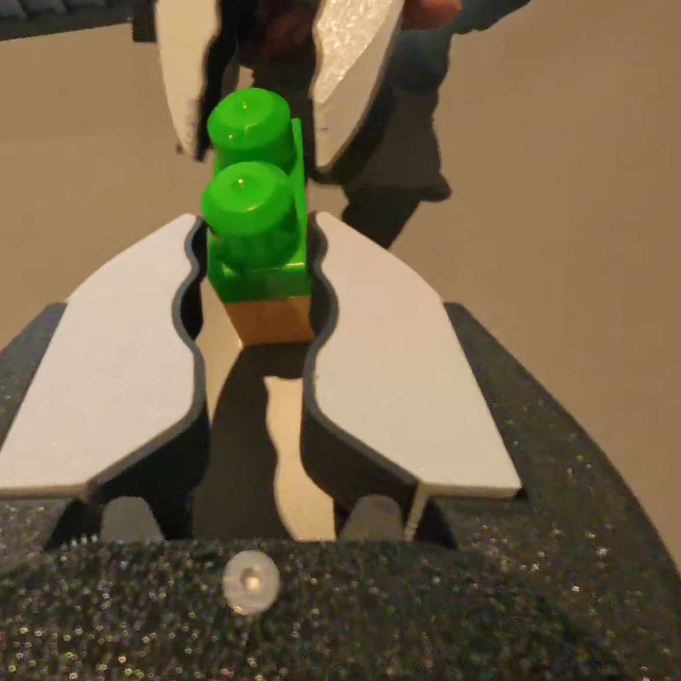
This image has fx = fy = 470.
[request] What depth does the camera see the spot at pixel (514,329) at (cm)?
[reply] 19.1 centimeters, roughly.
[request] If you stretched a string from the spot at pixel (457,167) straight to the spot at pixel (514,329), how long would it be (cm)?
[reply] It's about 8.1 centimeters.
[request] From where the camera stands, is the spot at pixel (457,167) or the spot at pixel (678,320) closer?
[reply] The spot at pixel (678,320) is closest.
[request] Which is at less depth: the spot at pixel (402,426) or the spot at pixel (396,192)?
[reply] the spot at pixel (402,426)
